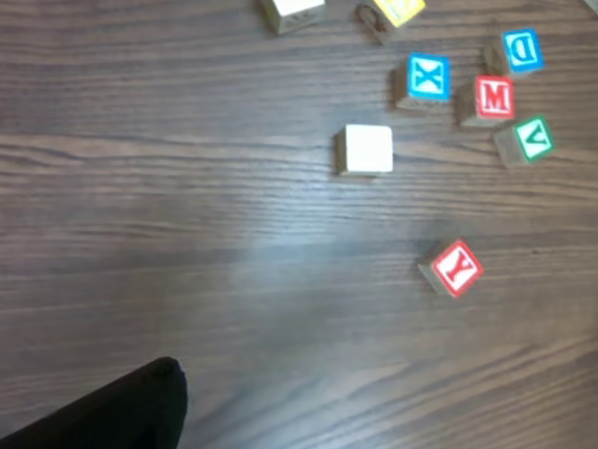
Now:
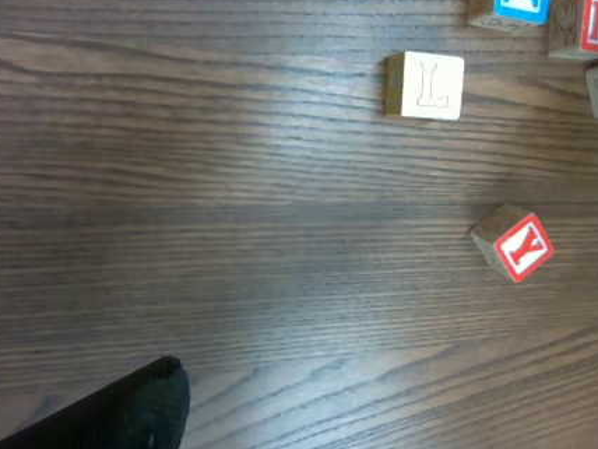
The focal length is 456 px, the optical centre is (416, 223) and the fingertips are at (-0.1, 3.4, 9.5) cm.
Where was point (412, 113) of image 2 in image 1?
[354, 169]
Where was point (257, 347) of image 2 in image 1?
[244, 369]
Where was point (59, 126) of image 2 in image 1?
[96, 195]
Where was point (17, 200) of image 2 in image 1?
[61, 251]
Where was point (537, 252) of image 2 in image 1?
[468, 271]
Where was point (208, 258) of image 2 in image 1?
[204, 292]
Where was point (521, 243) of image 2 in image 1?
[454, 265]
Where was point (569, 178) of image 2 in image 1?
[492, 216]
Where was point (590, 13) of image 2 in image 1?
[481, 91]
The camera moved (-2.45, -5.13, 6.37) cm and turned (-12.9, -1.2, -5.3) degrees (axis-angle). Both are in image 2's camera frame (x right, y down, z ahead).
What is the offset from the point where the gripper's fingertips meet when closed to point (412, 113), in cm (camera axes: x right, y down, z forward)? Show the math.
In image 1: (354, 169)
Lens distortion: small
With the camera's turn undone = (354, 169) rotated by (12.9, 1.2, 5.3) degrees = (371, 55)
Shift in y = 55 − 113 = -58 px
Pixels from centre = 55 − 223 = -168 px
Depth = (focal length × move down − pixels from centre × move ahead) / shift = (456 × (-5.13) − (-168) × 6.37) / (-58) = (-2339.28 − (-1070.16)) / (-58) = -1269.12 / (-58) = 21.9 cm
Right of the camera = (x − centre x) × depth / focal length = (412 − 416) × 21.9 / 456 = -0.2 cm
Down from the camera = (y − centre y) × depth / focal length = (113 − 223) × 21.9 / 456 = -5.3 cm
Offset = (right, down, depth) − fingertips = (-0.2, -5.3, 21.9) − (-0.1, 3.4, 9.5) = (-0.1, -8.7, 12.4) cm
Would closing now pinch that exact spot? no
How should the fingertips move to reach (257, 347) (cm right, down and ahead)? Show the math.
In image 1: (244, 369)
Lens distortion: small
With the camera's turn undone = (244, 369) rotated by (12.9, 1.2, 5.3) degrees = (254, 246)
Shift in y = 246 − 347 = -101 px
Pixels from centre = 246 − 223 = 23 px
Depth = (focal length × move down − pixels from centre × move ahead) / shift = (456 × (-5.13) − 23 × 6.37) / (-101) = (-2339.28 − 146.51) / (-101) = -2485.79 / (-101) = 24.6 cm
Right of the camera = (x − centre x) × depth / focal length = (257 − 416) × 24.6 / 456 = -8.6 cm
Down from the camera = (y − centre y) × depth / focal length = (347 − 223) × 24.6 / 456 = 6.7 cm
Offset = (right, down, depth) − fingertips = (-8.6, 6.7, 24.6) − (-0.1, 3.4, 9.5) = (-8.5, 3.3, 15.1) cm
Would closing now pinch that exact spot? no
